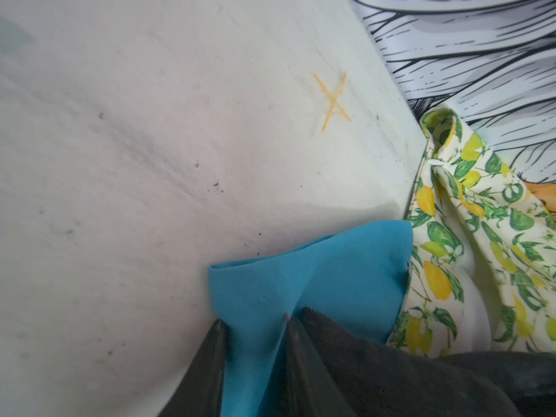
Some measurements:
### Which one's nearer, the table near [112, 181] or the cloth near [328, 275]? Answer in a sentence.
The table is closer.

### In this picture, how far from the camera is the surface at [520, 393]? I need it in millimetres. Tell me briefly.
Roughly 125 mm.

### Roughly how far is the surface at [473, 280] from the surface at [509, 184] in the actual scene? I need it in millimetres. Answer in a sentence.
My estimate is 127 mm.

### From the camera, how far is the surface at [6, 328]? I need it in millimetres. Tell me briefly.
Depth: 57 mm.

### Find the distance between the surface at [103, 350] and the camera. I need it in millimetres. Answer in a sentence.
It's 72 mm away.

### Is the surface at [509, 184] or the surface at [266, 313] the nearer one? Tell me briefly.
The surface at [266, 313], by the look of it.

